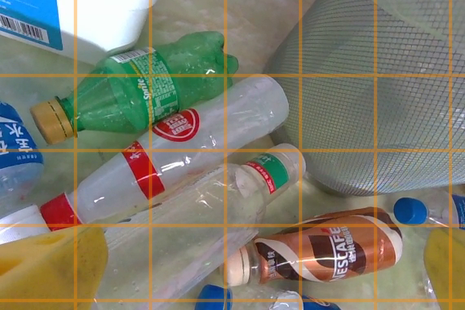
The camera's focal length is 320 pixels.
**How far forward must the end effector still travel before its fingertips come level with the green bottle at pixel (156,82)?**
15.4 cm

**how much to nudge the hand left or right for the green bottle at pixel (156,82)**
8.3 cm left

